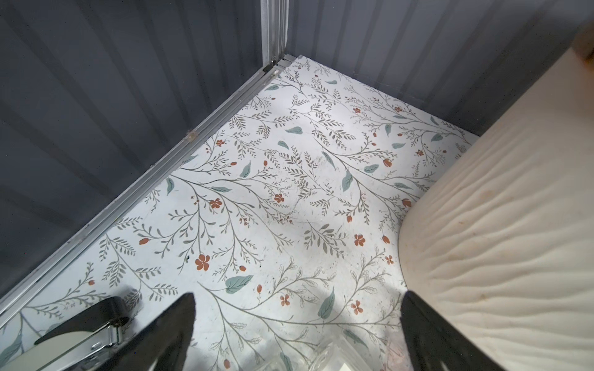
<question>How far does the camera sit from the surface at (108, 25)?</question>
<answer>The camera's distance to the surface at (108, 25) comes out to 0.233 m.</answer>
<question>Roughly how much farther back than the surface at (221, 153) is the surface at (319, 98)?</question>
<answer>How much farther the surface at (319, 98) is than the surface at (221, 153) from the camera: 0.092 m.</answer>
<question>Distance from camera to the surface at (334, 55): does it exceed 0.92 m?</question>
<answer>Nope</answer>
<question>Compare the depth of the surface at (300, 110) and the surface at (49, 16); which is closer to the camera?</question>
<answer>From the camera's viewpoint, the closer of the surface at (300, 110) and the surface at (49, 16) is the surface at (49, 16).</answer>
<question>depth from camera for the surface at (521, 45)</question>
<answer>The surface at (521, 45) lies at roughly 0.334 m from the camera.</answer>
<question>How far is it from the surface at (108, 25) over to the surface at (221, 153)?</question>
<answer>The distance of the surface at (108, 25) from the surface at (221, 153) is about 0.182 m.</answer>
